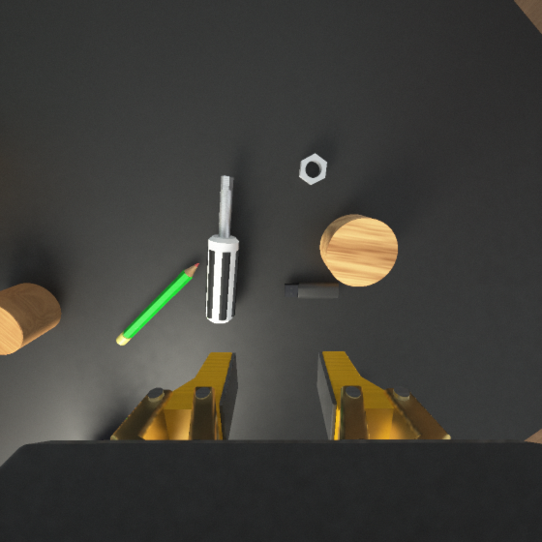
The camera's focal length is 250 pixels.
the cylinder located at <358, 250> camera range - 0.191 metres
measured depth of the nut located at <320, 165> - 0.193 metres
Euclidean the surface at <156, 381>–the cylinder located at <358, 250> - 0.244 metres
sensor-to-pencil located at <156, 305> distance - 0.230 metres
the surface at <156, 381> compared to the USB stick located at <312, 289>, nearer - the USB stick located at <312, 289>
